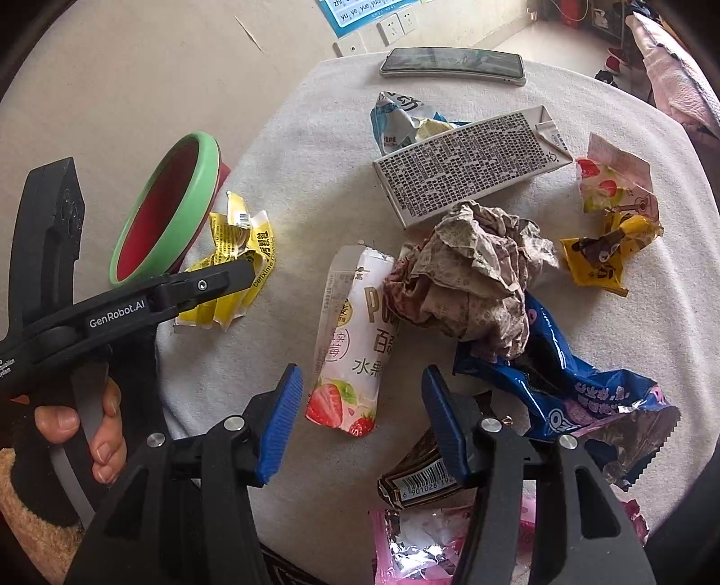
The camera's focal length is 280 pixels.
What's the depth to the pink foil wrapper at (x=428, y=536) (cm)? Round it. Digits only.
10
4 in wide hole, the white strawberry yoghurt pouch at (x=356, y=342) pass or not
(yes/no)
Yes
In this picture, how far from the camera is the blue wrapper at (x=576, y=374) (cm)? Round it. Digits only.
9
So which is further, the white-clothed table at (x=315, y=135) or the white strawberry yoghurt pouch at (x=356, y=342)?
white-clothed table
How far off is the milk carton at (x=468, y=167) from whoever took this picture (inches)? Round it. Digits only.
5
